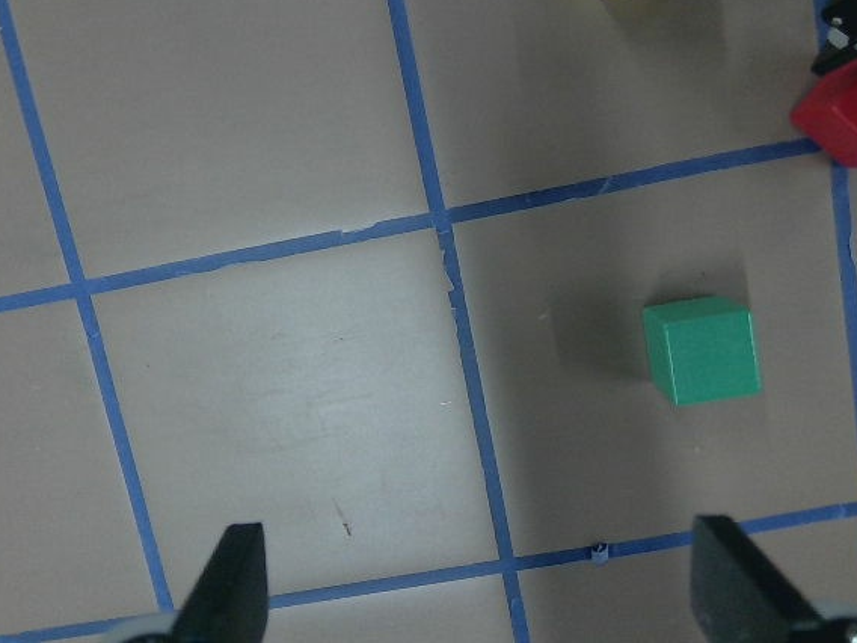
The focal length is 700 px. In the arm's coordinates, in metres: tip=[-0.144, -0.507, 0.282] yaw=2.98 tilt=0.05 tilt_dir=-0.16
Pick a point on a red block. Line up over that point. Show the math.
Red block: pixel (848, 113)
Where the gripper would land: (462, 322)
Gap right in the image ≈ 0.204 m
Gap up in the image ≈ 0.118 m
Image right, in the arm's axes = (cos(yaw), sin(yaw)) = (cos(2.98), sin(2.98)) = (-0.987, 0.161)
Image up, in the arm's axes = (-sin(yaw), cos(yaw)) = (-0.161, -0.987)
Move = gap right × image right + gap up × image up = 0.204 × (-0.987, 0.161) + 0.118 × (-0.161, -0.987) = (-0.220, -0.084) m
Target = tip + move = (-0.144, -0.507) + (-0.220, -0.084) = (-0.364, -0.591) m
Length of the move = √((-0.220)² + (-0.084)²) = 0.235 m
Lined up before the move (within 0.02 m)? 0.235 ≥ 0.02, so no
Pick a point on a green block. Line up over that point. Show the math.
Green block: pixel (702, 347)
Where the gripper would land: (462, 322)
Gap right in the image ≈ 0.133 m
Gap up in the image ≈ -0.008 m
Image right, in the arm's axes = (cos(yaw), sin(yaw)) = (cos(2.98), sin(2.98)) = (-0.987, 0.161)
Image up, in the arm's axes = (-sin(yaw), cos(yaw)) = (-0.161, -0.987)
Move = gap right × image right + gap up × image up = 0.133 × (-0.987, 0.161) + (-0.008) × (-0.161, -0.987) = (-0.130, 0.029) m
Target = tip + move = (-0.144, -0.507) + (-0.130, 0.029) = (-0.274, -0.478) m
Length of the move = √((-0.130)² + 0.029²) = 0.133 m
Lined up before the move (within 0.02 m)? 0.133 ≥ 0.02, so no
